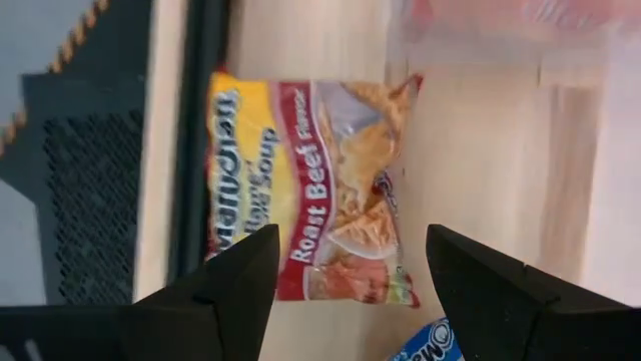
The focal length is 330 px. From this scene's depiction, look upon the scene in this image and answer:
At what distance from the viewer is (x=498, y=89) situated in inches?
7.54

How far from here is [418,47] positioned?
0.635ft

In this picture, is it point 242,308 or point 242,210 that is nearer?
point 242,308

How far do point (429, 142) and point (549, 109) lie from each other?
75mm

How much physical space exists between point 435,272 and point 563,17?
0.616ft

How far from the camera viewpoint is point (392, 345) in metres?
0.198

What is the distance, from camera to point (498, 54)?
0.627ft

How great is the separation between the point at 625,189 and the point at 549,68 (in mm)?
85

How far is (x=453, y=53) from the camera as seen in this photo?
192 mm

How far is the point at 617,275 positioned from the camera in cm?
19.3

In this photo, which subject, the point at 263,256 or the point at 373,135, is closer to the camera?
the point at 263,256

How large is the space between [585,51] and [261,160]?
0.653ft

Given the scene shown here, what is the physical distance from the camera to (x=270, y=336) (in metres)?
0.201

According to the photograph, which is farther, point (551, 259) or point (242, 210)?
point (551, 259)

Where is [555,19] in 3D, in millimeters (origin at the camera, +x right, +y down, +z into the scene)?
(137, -97, 189)

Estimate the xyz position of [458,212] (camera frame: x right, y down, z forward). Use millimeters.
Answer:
(81, 17, 194)

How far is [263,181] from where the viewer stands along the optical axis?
0.520 feet

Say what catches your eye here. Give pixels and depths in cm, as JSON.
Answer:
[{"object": "yellow-and-red Roast Beef noodle packet", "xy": [311, 181], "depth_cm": 15.7}]
